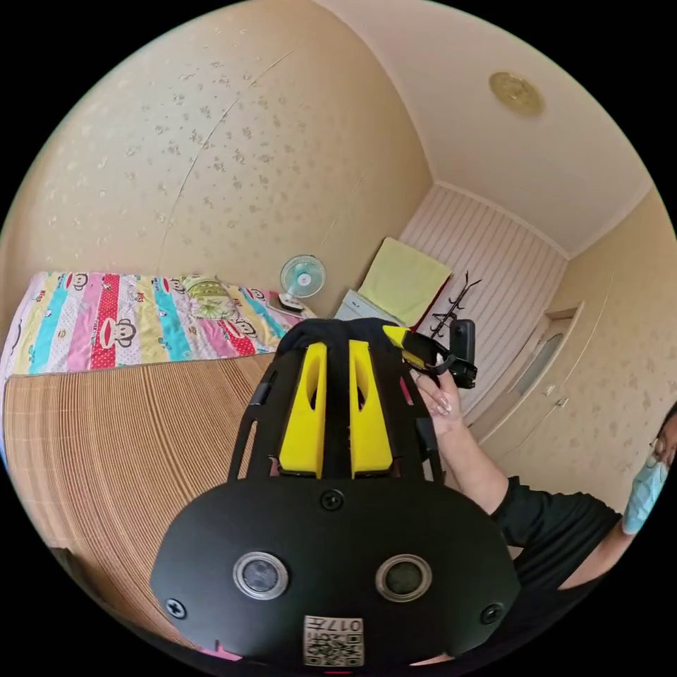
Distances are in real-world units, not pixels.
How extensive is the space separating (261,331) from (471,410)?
2501mm

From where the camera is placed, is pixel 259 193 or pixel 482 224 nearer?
pixel 259 193

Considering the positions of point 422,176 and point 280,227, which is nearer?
point 280,227

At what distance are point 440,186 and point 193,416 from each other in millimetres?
3523

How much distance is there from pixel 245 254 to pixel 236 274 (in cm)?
15.6

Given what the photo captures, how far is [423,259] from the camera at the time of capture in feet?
6.596

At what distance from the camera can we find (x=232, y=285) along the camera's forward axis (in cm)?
128.0

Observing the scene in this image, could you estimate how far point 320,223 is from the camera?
147.1 cm

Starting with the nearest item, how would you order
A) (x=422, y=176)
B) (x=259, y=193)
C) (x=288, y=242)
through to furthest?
(x=259, y=193)
(x=288, y=242)
(x=422, y=176)

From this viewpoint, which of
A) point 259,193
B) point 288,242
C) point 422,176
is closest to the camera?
point 259,193

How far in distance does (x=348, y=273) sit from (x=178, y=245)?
1.714 metres

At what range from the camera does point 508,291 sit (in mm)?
1863

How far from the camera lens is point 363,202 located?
63.44 inches

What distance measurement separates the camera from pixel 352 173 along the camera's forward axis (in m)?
1.294

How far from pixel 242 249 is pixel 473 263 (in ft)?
8.211

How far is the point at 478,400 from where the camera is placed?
2090mm

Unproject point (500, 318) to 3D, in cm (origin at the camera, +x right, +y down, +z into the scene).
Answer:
(187.4, -33.1, 192.6)

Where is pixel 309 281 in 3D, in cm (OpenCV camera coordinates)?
(-25.2, -47.6, 141.3)

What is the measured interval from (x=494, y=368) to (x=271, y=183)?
283.0cm

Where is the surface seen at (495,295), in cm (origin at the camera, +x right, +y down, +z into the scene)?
(183.4, -61.5, 194.0)

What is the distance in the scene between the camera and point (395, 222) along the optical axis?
2152 millimetres

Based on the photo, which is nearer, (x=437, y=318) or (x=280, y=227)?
(x=280, y=227)

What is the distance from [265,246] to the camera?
1281mm
